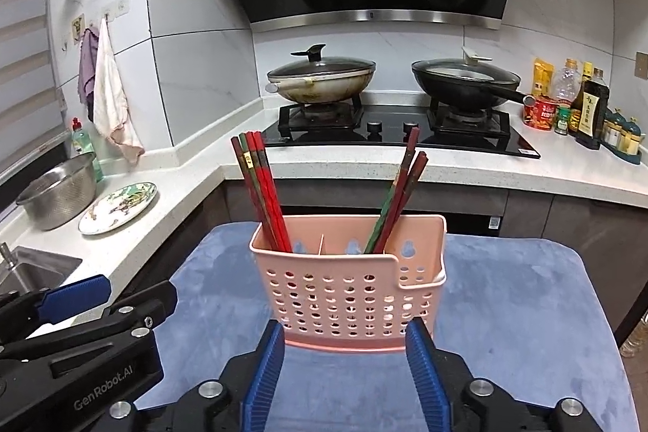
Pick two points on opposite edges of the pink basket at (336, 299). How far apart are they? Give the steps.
Real size ≈ 17.8 cm
Edges: (263, 283), (443, 283)
Apparent size = 443 - 263 = 180 px
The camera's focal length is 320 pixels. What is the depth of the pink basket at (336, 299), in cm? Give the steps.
Depth = focal length · real size / apparent size = 320 · 17.8 / 180 = 31.6 cm
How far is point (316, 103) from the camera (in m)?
0.89
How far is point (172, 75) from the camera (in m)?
0.64
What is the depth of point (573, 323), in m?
0.35
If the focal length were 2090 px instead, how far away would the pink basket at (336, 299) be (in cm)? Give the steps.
Depth = focal length · real size / apparent size = 2090 · 17.8 / 180 = 206.7 cm
